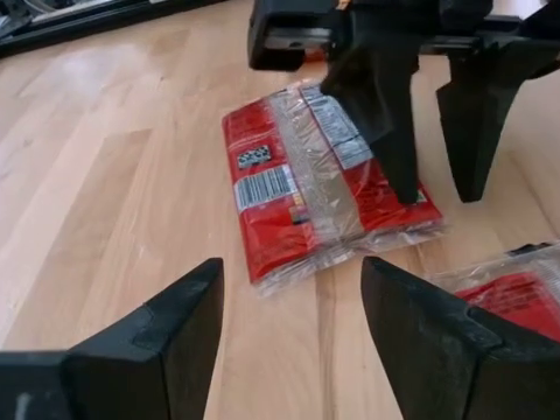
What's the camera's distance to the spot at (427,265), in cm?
Approximately 19.5 cm.
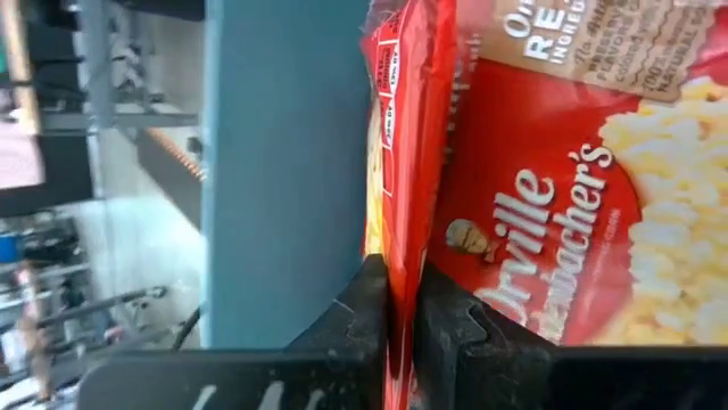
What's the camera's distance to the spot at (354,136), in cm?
Approximately 16.3 cm.
